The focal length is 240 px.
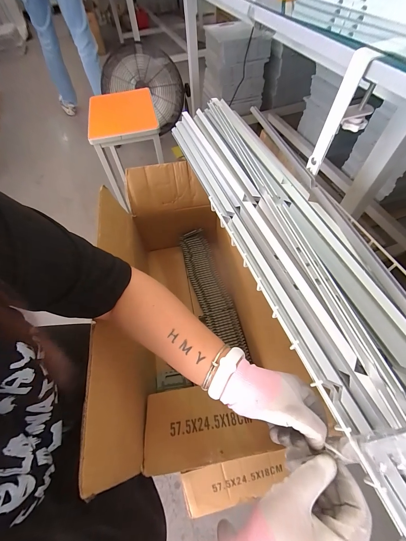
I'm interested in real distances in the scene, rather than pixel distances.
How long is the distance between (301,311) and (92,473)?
0.34 m

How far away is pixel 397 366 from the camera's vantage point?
0.24 meters

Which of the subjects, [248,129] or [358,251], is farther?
[248,129]

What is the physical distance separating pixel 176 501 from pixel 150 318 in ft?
2.07

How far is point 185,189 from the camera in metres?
0.65

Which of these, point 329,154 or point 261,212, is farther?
point 329,154

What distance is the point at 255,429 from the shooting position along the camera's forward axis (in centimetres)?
40.1

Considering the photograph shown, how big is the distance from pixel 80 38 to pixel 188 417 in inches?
74.65

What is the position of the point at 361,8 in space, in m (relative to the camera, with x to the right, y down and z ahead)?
(0.231, -0.382, 0.343)

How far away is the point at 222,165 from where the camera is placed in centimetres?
45.9

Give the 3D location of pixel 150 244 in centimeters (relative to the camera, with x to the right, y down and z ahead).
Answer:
(-17.6, -8.6, 78.5)

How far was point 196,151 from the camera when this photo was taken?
50.4 centimetres

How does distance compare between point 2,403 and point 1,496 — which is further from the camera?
point 2,403

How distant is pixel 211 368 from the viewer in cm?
29.6

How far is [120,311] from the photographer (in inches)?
13.00

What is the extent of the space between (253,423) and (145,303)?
289 mm

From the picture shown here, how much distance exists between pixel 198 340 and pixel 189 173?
472mm

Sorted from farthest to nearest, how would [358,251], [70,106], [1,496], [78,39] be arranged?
[70,106] → [78,39] → [358,251] → [1,496]

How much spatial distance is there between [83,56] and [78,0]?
0.23 m

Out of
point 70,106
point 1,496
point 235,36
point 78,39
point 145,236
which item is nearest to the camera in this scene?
point 1,496

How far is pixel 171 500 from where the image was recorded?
622mm

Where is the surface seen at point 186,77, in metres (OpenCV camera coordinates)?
(-0.143, -1.684, 2.051)

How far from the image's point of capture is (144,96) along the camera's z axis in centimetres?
92.2
